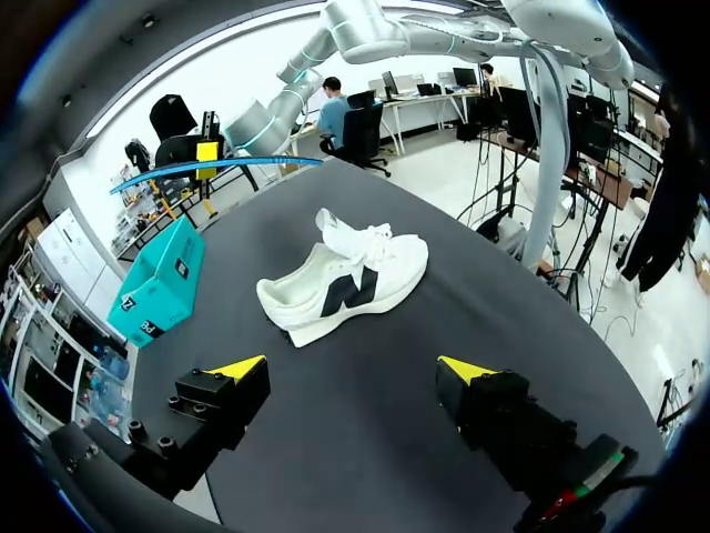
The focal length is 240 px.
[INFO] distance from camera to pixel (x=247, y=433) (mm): 277
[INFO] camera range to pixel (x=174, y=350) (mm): 444
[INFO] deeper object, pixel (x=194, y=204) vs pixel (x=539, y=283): pixel (x=194, y=204)
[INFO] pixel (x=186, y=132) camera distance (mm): 1468
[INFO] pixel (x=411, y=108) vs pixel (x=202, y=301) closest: pixel (x=202, y=301)
